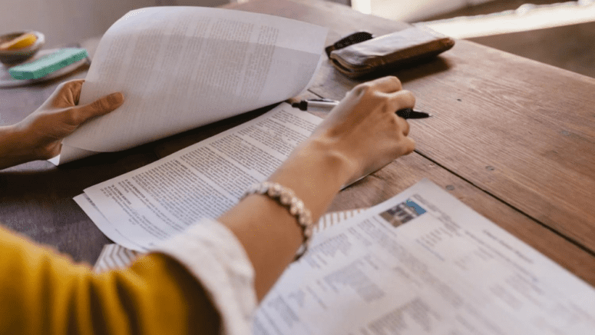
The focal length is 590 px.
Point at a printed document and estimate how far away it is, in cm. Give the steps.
Position in the image: (191, 73)
Edges: (51, 160), (325, 31)
Apparent size = √((325 − 51)² + (160 − 31)²) = 303 px
True size ≈ 29.2 cm
Depth = focal length × true size ÷ apparent size = 590 × 29.2 ÷ 303 = 56.9 cm
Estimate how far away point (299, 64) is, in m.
0.589
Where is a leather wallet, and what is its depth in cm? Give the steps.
Position in the image: (389, 51)
Edges: (332, 64), (452, 39)
Apparent size = √((452 − 332)² + (64 − 39)²) = 123 px
True size ≈ 13.1 cm
Depth = focal length × true size ÷ apparent size = 590 × 13.1 ÷ 123 = 62.8 cm
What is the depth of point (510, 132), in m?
0.497
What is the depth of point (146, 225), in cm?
44.6
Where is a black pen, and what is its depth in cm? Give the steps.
Position in the image: (334, 102)
Edges: (291, 104), (431, 114)
Apparent size = √((431 − 291)² + (114 − 104)²) = 140 px
True size ≈ 13.4 cm
Depth = focal length × true size ÷ apparent size = 590 × 13.4 ÷ 140 = 56.5 cm
